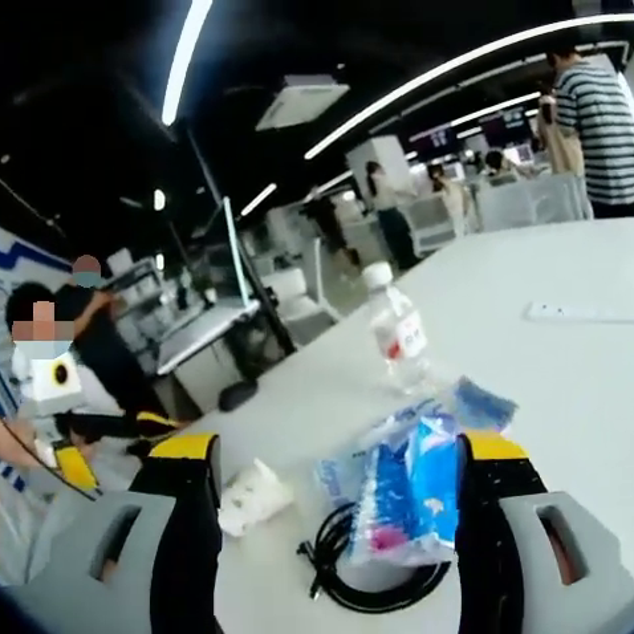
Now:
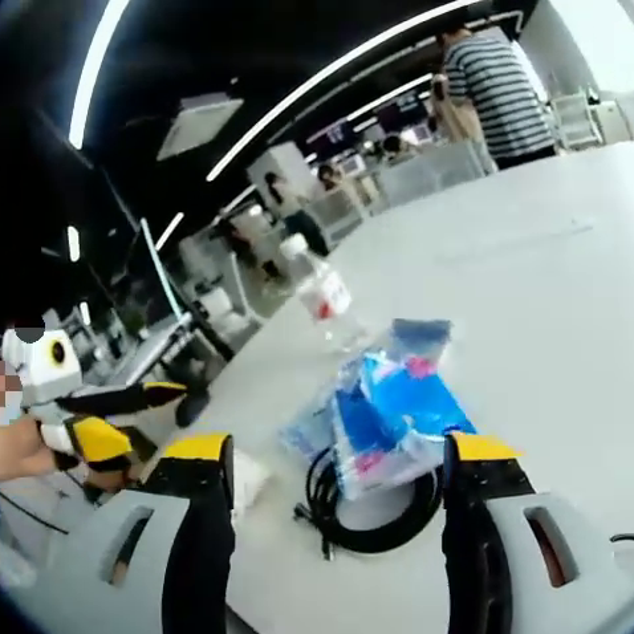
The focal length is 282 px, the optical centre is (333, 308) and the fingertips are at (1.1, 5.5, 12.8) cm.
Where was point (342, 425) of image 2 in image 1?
[375, 482]
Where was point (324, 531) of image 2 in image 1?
[319, 575]
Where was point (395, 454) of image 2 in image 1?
[411, 544]
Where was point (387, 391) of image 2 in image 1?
[430, 468]
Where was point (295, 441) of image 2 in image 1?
[326, 478]
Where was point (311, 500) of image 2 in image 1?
[318, 543]
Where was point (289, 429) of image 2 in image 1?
[324, 462]
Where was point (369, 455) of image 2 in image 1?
[387, 527]
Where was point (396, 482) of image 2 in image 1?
[404, 564]
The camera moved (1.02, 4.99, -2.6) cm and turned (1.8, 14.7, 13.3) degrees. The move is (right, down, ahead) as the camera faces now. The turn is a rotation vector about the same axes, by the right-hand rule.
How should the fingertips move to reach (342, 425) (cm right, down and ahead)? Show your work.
Match in image 1: (375, 482)
Lens distortion: too large to triangulate
Depth by eye ≈ 23.5 cm
Right of the camera ≈ 0.8 cm
Down from the camera ≈ 10.4 cm
Offset = (right, down, depth) - fingertips = (0.8, 10.4, 23.5) - (1.1, 5.5, 12.8) = (-0.3, 4.9, 10.7) cm
Between the fingers? no
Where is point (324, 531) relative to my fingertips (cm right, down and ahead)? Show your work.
Match in image 1: (319, 575)
Lens distortion: too large to triangulate
Depth by eye ≈ 16.8 cm
Right of the camera ≈ -0.7 cm
Down from the camera ≈ 17.4 cm
Offset = (right, down, depth) - fingertips = (-0.7, 17.4, 16.8) - (1.1, 5.5, 12.8) = (-1.8, 11.9, 4.0) cm
Between the fingers? no
